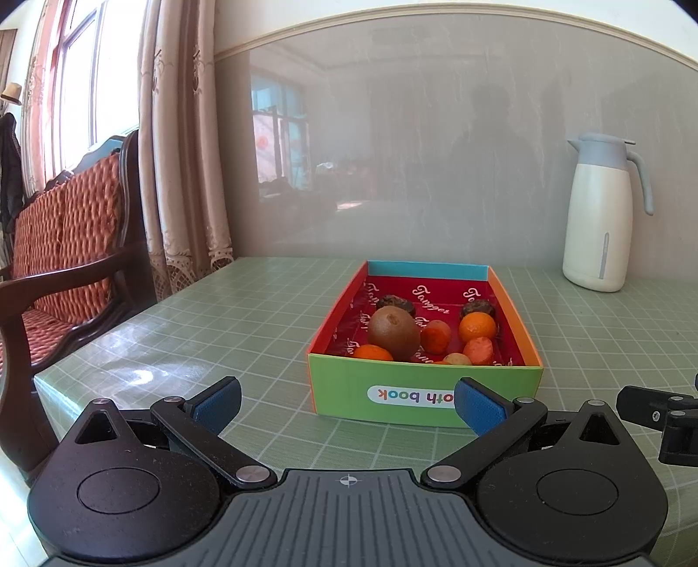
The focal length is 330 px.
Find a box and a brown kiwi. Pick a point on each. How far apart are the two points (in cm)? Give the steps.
Box: at (352, 388), depth ≈ 21.8 cm
Brown kiwi: at (393, 329), depth ≈ 26.7 cm
Difference in the image plane ≈ 5.0 cm
Depth difference = 26.7 - 21.8 = 4.9 cm
Straight-line distance = √(difference in the image plane² + depth difference²) = √(5.0² + 4.9²) = 7.0 cm
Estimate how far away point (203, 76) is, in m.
0.552
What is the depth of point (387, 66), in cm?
52.0
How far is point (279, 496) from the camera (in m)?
0.053
